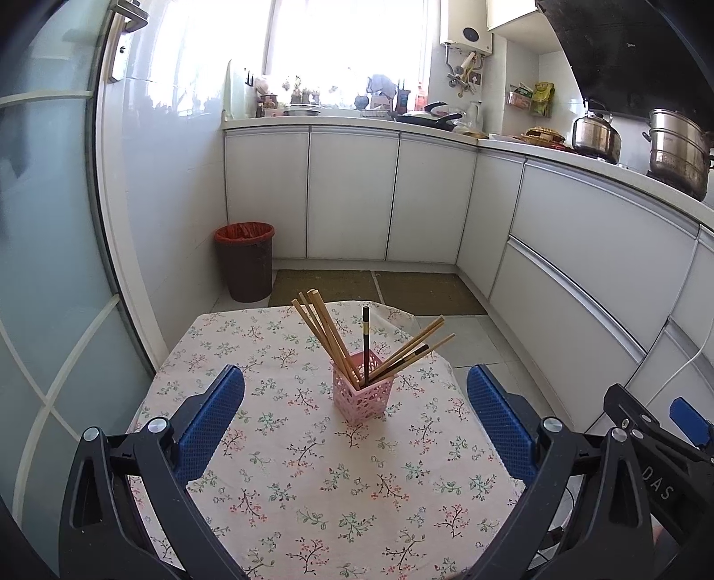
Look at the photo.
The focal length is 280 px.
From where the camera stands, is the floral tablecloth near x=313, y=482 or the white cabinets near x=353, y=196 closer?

The floral tablecloth

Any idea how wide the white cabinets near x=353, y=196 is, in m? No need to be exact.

0.38 m

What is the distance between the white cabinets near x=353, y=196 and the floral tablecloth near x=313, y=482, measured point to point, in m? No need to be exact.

1.13 m

